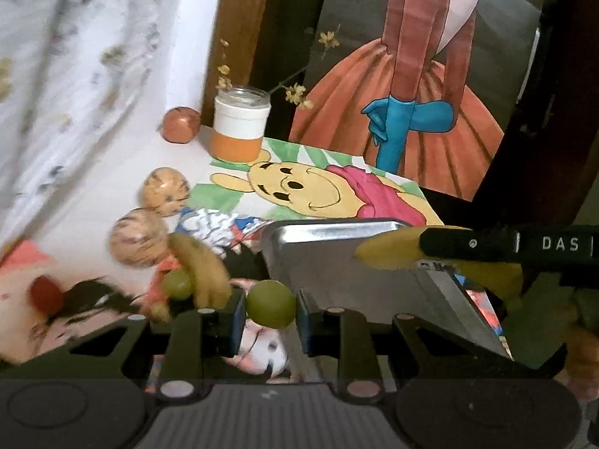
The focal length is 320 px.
**Select the object that is smaller in real life: the orange-and-white jar or the reddish fruit at column 46, row 297.**
The reddish fruit.

**If the robot picked up the metal tray at column 308, row 256 and carried it to the reddish fruit at column 46, row 297, would that object end up farther from the camera or closer to it than where it started?**
Closer.

**The reddish fruit at column 46, row 297 stays where it is. Does the green grape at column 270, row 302 need to be moved left or right to reach it?**
Left.

